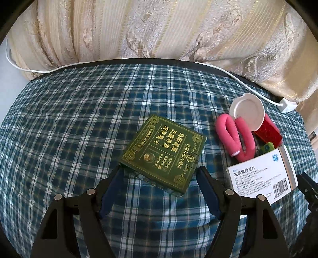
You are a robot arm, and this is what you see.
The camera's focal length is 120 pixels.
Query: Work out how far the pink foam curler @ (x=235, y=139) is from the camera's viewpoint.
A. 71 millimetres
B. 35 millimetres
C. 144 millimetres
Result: C
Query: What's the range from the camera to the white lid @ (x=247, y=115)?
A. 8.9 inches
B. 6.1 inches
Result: B
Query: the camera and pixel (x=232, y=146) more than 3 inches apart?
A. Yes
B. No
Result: A
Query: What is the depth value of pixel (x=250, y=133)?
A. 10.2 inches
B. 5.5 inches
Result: B
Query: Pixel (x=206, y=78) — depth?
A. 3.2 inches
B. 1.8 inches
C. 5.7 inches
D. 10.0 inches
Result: D
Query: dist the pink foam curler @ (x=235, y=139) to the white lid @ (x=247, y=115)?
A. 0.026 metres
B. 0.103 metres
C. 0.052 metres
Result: C
